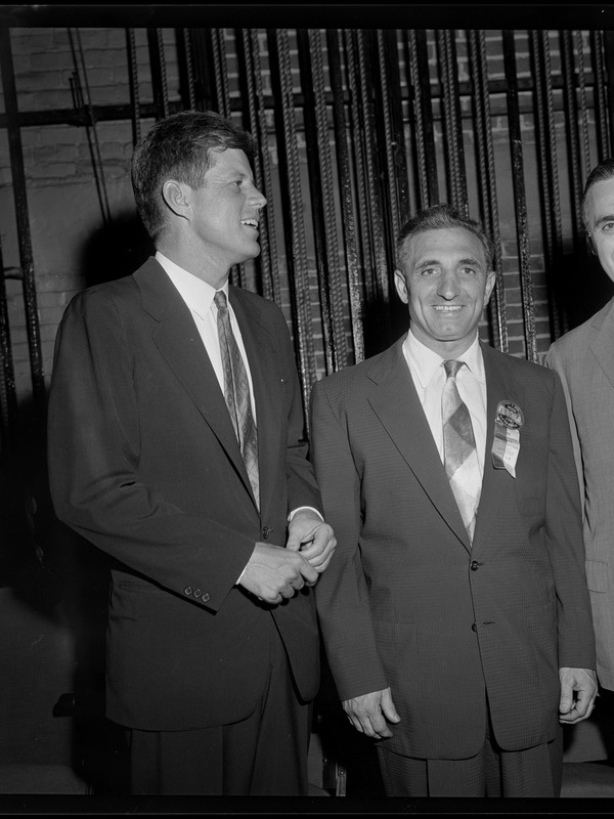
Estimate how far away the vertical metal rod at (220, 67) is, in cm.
284.4
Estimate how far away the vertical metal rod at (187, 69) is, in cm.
292.8
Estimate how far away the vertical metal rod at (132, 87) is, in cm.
277.9
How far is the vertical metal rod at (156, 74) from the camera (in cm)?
286.5
